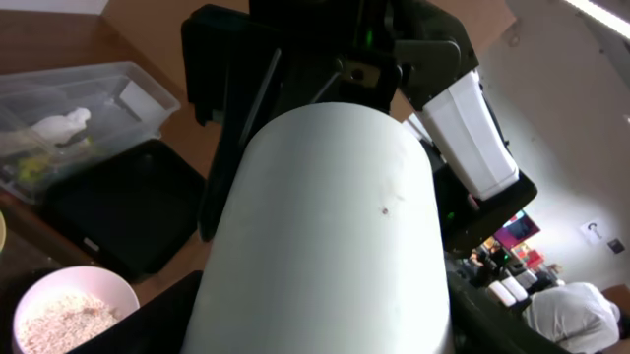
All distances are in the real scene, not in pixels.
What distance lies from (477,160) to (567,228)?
4140mm

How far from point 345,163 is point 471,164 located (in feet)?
0.96

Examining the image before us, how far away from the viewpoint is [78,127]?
54.2 centimetres

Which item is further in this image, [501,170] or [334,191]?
[501,170]

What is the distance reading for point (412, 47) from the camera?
208 millimetres

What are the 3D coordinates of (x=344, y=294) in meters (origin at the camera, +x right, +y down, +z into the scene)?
(0.005, 0.022, 0.061)

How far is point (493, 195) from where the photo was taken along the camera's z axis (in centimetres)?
36.6

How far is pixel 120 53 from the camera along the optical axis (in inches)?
32.18

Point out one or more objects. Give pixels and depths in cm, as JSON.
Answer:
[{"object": "cup", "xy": [325, 236], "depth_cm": 6.8}, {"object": "crumpled napkin", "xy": [59, 125], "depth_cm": 50.8}, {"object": "tub", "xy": [89, 108], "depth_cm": 60.8}, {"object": "black tray", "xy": [119, 206], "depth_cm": 52.6}, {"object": "white bowl", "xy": [68, 310], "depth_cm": 37.6}]

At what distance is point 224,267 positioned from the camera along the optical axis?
7.3cm

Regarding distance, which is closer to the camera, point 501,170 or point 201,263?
point 501,170

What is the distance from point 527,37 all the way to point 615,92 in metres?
0.99

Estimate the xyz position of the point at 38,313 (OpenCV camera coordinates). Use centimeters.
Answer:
(-30.1, 14.7, 34.3)

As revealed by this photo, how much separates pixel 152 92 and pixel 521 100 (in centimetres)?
351.5

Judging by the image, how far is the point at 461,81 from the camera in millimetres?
259

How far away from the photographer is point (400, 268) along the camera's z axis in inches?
2.68

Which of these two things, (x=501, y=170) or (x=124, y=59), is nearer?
(x=501, y=170)

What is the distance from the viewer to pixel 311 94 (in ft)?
0.41
